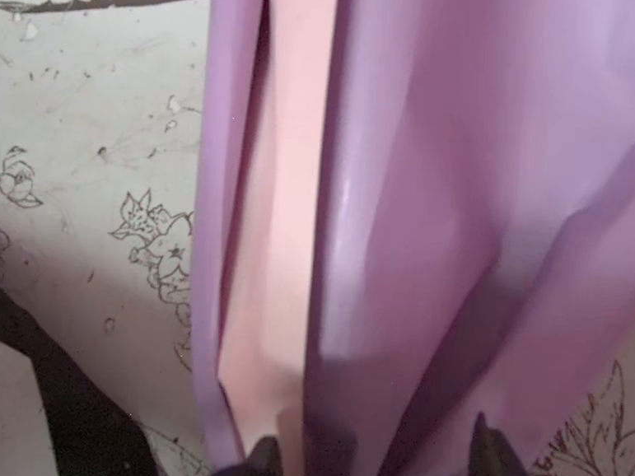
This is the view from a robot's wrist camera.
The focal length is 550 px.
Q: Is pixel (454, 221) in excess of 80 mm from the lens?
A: yep
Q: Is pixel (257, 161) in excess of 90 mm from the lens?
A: yep
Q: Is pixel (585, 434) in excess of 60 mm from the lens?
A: yep
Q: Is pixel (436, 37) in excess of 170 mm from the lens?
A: nope
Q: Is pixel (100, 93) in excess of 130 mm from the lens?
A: yep
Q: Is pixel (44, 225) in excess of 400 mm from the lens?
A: nope
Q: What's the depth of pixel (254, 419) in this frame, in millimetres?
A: 113
